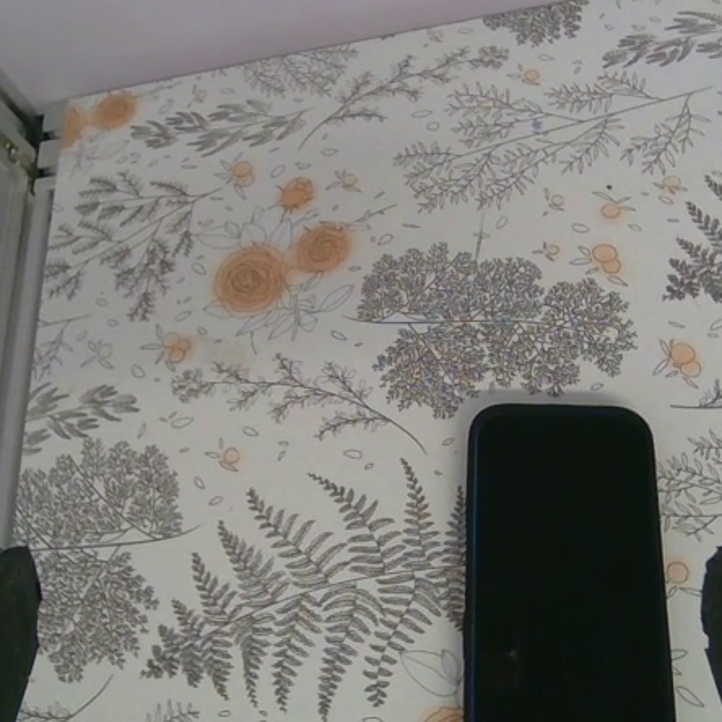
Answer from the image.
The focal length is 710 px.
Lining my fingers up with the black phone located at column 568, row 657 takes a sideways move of 8 centimeters to the right.
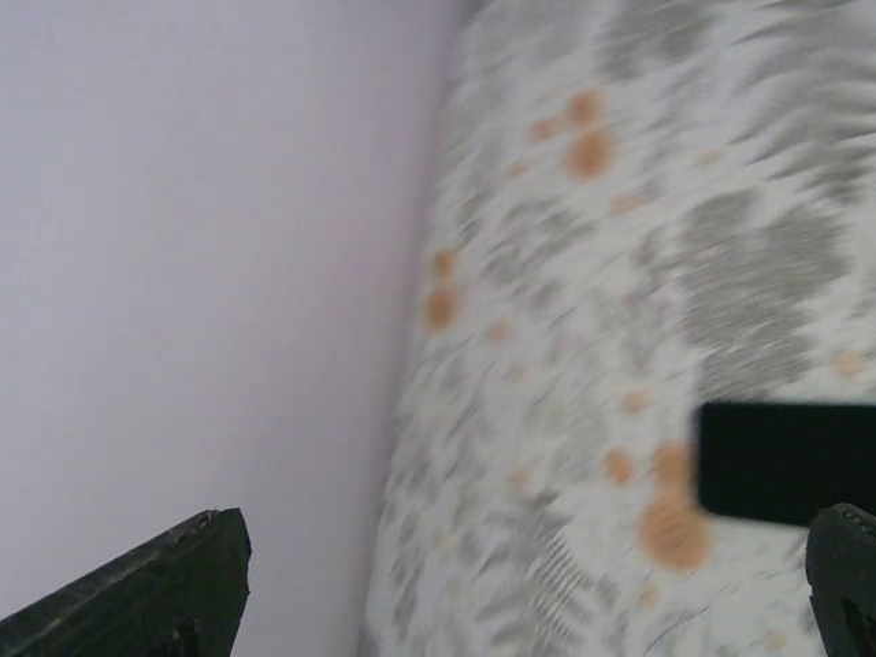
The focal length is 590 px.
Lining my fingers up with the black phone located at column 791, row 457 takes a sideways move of 15 centimeters to the right.
